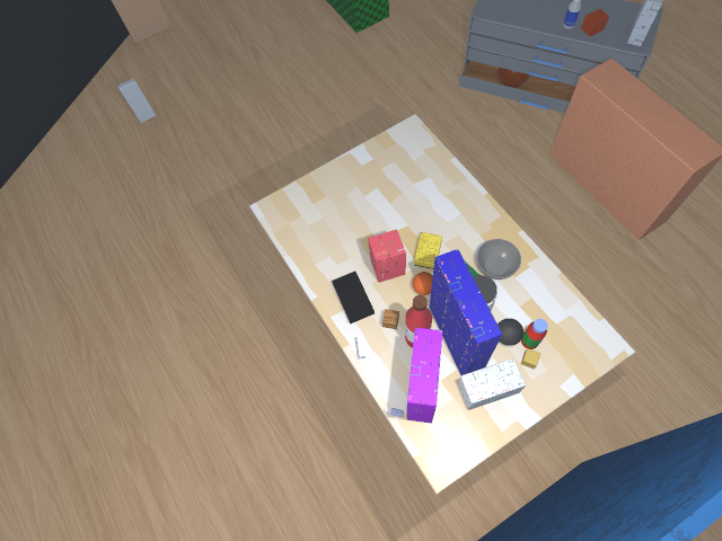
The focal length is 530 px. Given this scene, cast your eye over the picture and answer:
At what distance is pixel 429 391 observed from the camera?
1045 millimetres

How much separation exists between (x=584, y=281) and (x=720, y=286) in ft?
1.800

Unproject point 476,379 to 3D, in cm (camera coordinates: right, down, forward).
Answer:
(25.5, 24.0, 116.7)

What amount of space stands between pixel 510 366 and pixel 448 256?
303 mm

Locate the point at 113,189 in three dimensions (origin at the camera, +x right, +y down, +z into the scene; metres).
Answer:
(-1.253, -0.408, 2.675)

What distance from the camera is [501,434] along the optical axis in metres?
1.185

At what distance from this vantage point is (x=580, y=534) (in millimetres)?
936

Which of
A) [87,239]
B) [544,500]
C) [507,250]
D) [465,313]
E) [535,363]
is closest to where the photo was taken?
[465,313]

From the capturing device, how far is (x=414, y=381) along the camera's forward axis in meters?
1.056

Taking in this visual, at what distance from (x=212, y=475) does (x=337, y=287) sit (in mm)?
1140

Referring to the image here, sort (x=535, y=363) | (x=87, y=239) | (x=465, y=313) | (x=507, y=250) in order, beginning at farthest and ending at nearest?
(x=87, y=239), (x=507, y=250), (x=535, y=363), (x=465, y=313)

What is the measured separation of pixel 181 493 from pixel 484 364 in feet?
4.696

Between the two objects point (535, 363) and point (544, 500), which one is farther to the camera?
point (544, 500)

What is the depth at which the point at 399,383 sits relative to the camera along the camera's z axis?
1.251 metres

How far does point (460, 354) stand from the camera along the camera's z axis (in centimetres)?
116.9

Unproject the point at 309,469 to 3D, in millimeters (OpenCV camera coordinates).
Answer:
(-197, 762, 2024)

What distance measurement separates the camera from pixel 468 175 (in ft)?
4.901

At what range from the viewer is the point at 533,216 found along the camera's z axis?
7.977 feet

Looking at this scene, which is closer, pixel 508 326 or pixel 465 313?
pixel 465 313

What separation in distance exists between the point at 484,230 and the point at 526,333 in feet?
1.056

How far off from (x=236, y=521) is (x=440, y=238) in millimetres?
1350

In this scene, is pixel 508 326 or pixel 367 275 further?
pixel 367 275

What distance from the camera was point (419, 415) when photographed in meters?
1.141
